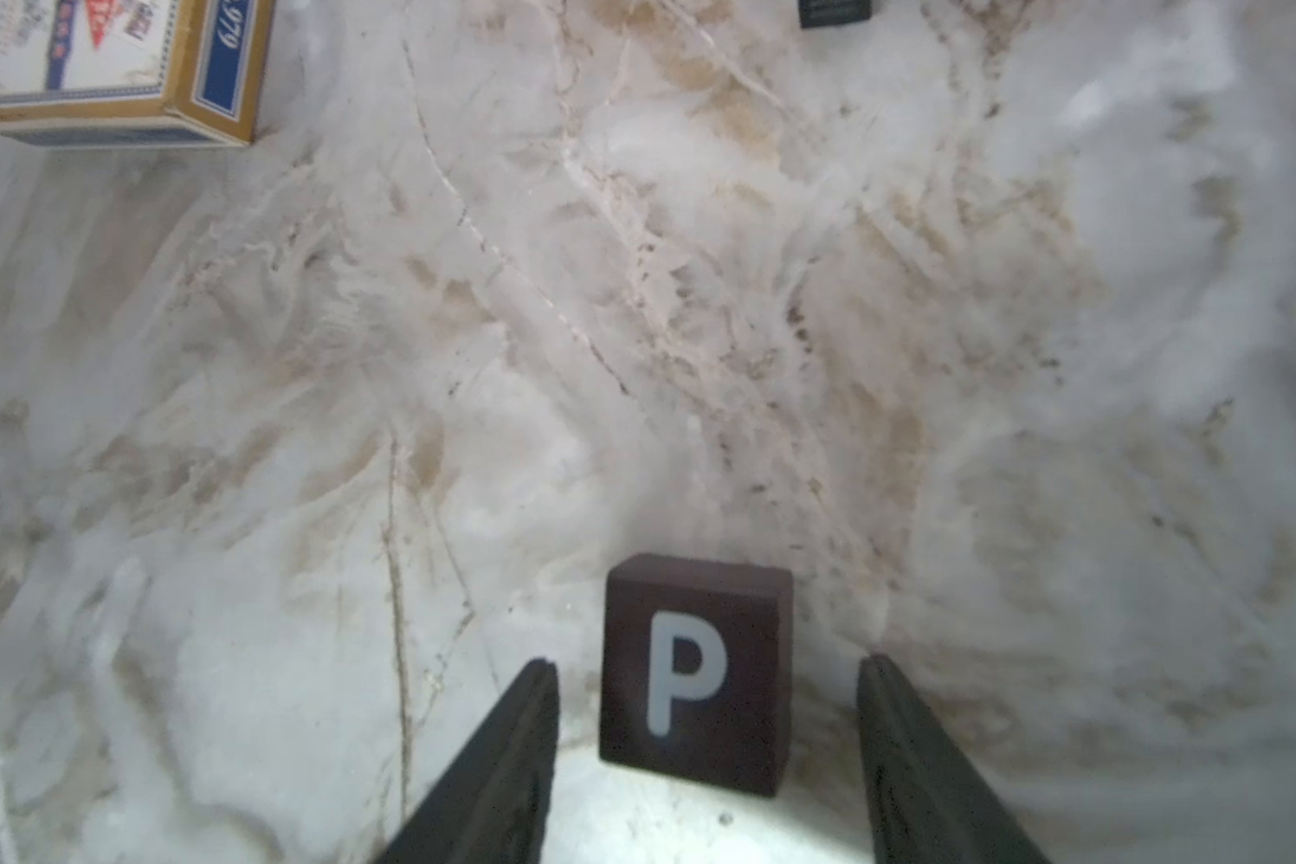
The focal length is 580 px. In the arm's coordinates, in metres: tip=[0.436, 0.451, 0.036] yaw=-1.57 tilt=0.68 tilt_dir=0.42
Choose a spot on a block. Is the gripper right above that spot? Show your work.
Block: pixel (695, 669)
Spot straight below the gripper: (713, 690)
Offset right in the picture ≈ -0.002 m
Offset up in the picture ≈ 0.004 m
Picture right, in the arm's axes = (cos(yaw), sin(yaw)) = (cos(-1.57), sin(-1.57)) = (0.001, -1.000)
Picture up, in the arm's axes = (-sin(yaw), cos(yaw)) = (1.000, 0.001)
Move = offset right × picture right + offset up × picture up = -0.002 × (0.001, -1.000) + 0.004 × (1.000, 0.001) = (0.004, 0.002) m
New position = tip + move = (0.436, 0.451) + (0.004, 0.002) = (0.440, 0.453) m
Length of the move = √(0.004² + 0.002²) = 0.004 m
Lined up (within 0.02 m)? 0.004 < 0.02, so yes
